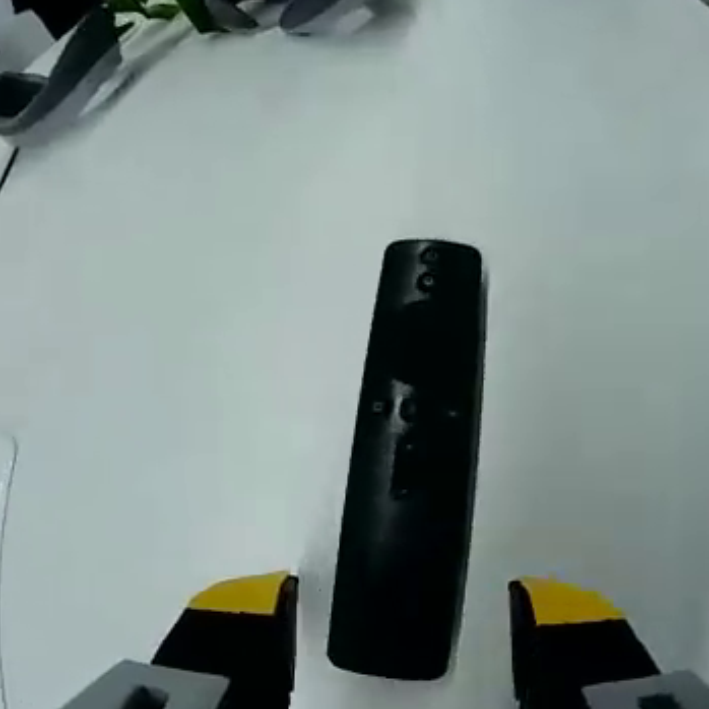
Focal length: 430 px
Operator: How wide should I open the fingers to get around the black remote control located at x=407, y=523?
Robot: Maybe 1.5 inches.
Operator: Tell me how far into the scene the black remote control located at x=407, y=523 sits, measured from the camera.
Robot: Approximately 4.6 inches.
